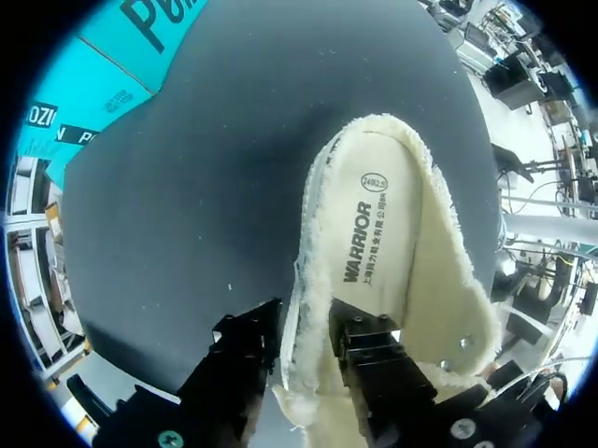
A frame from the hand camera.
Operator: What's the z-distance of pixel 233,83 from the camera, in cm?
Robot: Maybe 17.0 cm.
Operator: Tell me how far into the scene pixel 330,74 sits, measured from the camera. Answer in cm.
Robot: Its depth is about 18.0 cm.
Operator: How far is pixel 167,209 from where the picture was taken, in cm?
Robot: Close to 15.3 cm.
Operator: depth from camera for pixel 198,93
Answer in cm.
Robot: I'd estimate 16.6 cm.
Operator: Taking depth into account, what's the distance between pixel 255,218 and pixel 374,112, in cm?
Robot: It comes to 16.6 cm.
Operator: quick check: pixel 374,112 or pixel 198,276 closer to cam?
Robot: Pixel 198,276, it seems.
